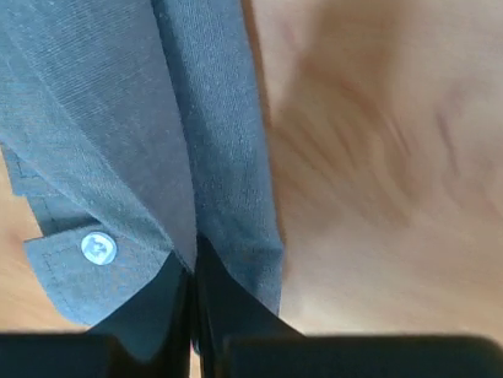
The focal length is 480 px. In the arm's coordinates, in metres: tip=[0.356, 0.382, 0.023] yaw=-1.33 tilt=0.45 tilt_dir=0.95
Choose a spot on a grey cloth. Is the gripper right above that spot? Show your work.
Grey cloth: at (79, 20)
Going straight down, the gripper lands at: (195, 249)
Offset right in the picture ≈ -0.019 m
Offset up in the picture ≈ 0.073 m
Picture right, in the arm's axes = (cos(yaw), sin(yaw)) = (cos(-1.33), sin(-1.33)) = (0.238, -0.971)
Picture up, in the arm's axes = (-sin(yaw), cos(yaw)) = (0.971, 0.238)
Move = offset right × picture right + offset up × picture up = -0.019 × (0.238, -0.971) + 0.073 × (0.971, 0.238) = (0.066, 0.036) m
New position = tip + move = (0.356, 0.382) + (0.066, 0.036) = (0.422, 0.418) m
Length of the move = √(0.066² + 0.036²) = 0.075 m
Lined up (within 0.02 m)? 0.075 ≥ 0.02, so no
